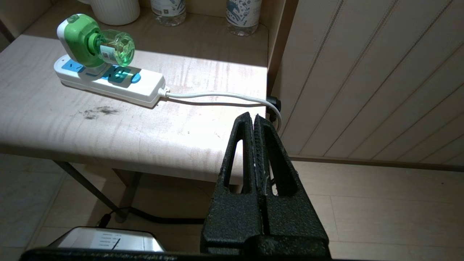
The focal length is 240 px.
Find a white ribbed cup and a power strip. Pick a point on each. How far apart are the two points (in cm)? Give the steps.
White ribbed cup: pixel (116, 12), depth ≈ 44.7 cm
Power strip: pixel (129, 83), depth ≈ 36.5 cm
Difference in the image plane ≈ 16.6 cm
Depth difference = 44.7 − 36.5 = 8.2 cm
Straight-line distance = √(difference in the image plane² + depth difference²) = √(16.6² + 8.2²) = 18.5 cm
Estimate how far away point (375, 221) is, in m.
1.149
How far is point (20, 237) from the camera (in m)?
0.963
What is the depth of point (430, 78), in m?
0.706
